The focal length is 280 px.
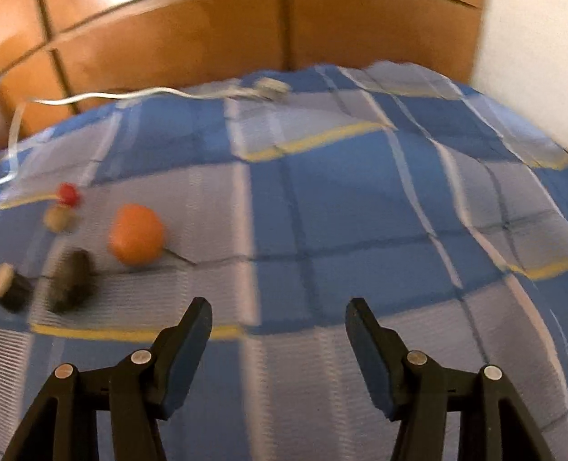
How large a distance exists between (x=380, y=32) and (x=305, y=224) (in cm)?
38.5

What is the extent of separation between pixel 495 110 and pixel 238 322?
444 millimetres

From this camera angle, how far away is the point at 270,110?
0.798 ft

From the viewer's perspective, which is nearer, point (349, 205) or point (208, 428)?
point (208, 428)

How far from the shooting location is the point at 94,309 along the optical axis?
0.484 ft

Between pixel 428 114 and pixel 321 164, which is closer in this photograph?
pixel 321 164

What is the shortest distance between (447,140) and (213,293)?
0.921 ft

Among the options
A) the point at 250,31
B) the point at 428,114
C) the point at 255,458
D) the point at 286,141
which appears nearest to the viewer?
the point at 255,458

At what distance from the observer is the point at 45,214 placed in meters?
0.209

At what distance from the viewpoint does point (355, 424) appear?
0.345 feet

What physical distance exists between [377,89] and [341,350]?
1.113ft

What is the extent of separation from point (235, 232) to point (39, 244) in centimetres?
19.4

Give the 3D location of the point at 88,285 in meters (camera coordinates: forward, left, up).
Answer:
(0.141, 0.122, -0.035)

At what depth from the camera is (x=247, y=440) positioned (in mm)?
102

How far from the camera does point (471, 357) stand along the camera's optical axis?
0.120 meters

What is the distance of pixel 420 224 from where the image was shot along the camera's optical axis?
18.6 centimetres

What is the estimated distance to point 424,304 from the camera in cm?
14.6

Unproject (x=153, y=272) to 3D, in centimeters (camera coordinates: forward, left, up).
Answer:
(16.7, 8.5, -2.8)

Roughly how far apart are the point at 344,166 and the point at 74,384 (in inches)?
8.59

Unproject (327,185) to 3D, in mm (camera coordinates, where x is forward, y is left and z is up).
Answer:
(213, -34, 35)

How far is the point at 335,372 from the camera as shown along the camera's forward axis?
124 millimetres

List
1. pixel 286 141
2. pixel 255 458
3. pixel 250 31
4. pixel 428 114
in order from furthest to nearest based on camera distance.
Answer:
pixel 250 31
pixel 428 114
pixel 286 141
pixel 255 458

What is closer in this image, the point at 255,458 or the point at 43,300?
the point at 255,458
